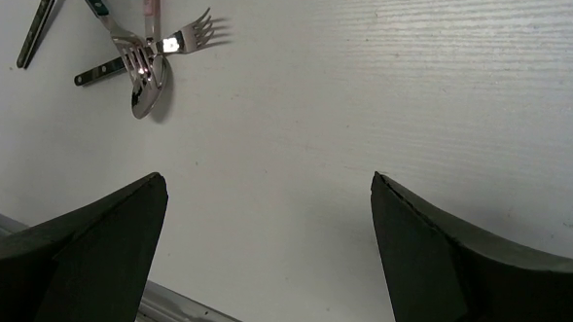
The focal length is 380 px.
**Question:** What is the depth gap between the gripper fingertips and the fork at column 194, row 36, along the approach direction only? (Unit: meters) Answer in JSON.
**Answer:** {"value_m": 0.203}

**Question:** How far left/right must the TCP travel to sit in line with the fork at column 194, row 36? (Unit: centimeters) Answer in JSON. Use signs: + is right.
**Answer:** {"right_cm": -7.5}

